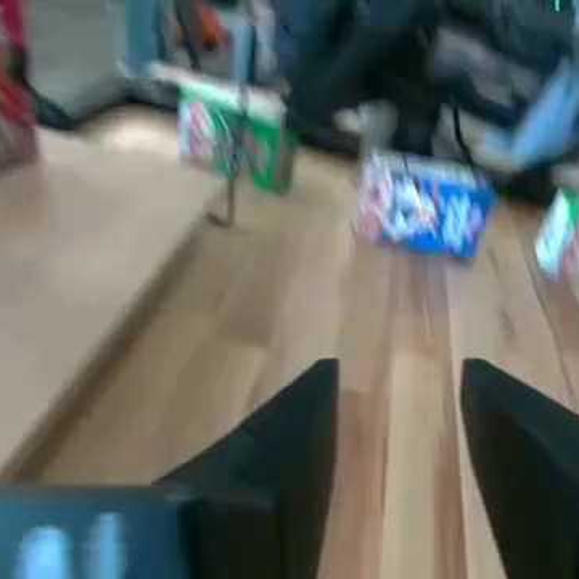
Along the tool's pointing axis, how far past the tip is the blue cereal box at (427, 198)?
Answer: The blue cereal box at (427, 198) is 0.384 meters ahead.
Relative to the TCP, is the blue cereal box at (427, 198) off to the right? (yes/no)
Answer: yes
